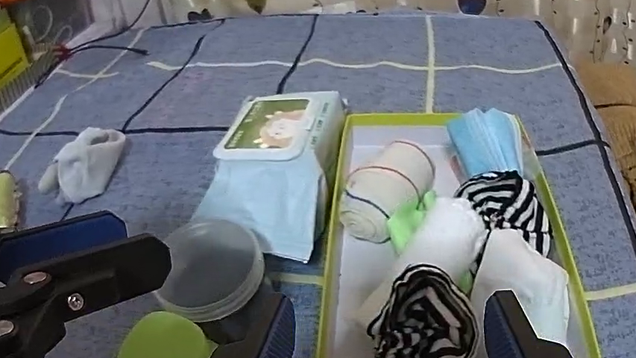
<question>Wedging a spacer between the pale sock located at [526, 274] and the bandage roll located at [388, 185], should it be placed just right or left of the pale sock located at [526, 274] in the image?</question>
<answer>left</answer>
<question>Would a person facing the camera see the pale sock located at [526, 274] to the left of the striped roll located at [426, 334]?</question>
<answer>yes</answer>
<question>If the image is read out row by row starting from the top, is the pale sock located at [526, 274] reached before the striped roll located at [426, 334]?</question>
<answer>yes</answer>
